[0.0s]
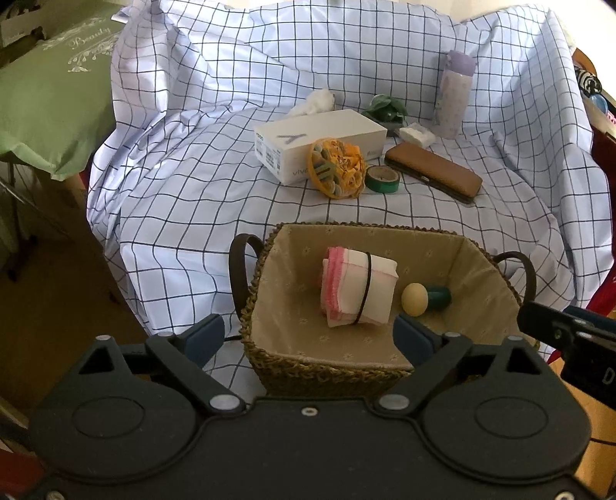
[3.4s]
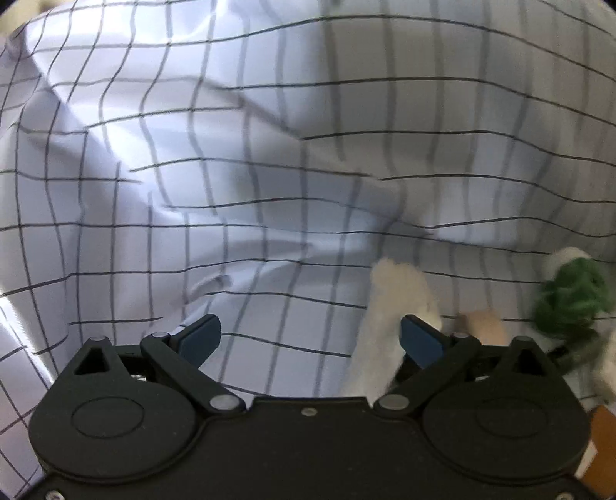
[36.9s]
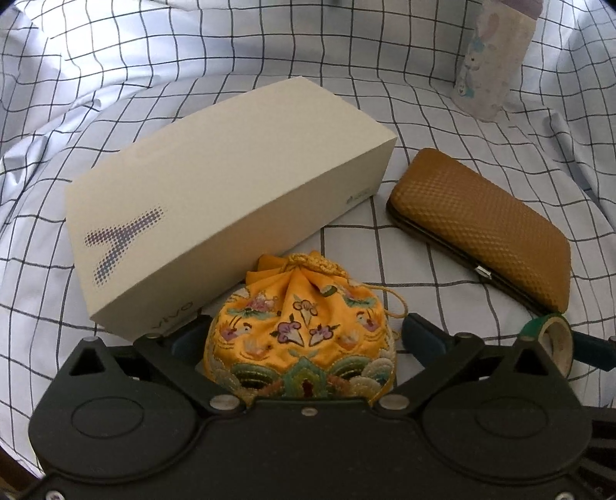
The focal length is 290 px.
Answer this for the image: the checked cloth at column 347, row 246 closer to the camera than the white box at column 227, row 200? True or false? false
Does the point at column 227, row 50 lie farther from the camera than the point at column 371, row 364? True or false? true
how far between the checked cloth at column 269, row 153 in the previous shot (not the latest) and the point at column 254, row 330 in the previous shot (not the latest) 12.9 cm
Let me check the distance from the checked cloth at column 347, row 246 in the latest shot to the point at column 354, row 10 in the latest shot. 26.7 cm
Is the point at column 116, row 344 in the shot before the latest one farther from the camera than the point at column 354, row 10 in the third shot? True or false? false
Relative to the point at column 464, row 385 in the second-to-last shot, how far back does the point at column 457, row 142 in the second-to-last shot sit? 12.3 cm
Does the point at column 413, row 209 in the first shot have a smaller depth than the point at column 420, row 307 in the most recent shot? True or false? false
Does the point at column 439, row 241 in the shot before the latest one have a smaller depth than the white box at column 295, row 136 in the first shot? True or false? true
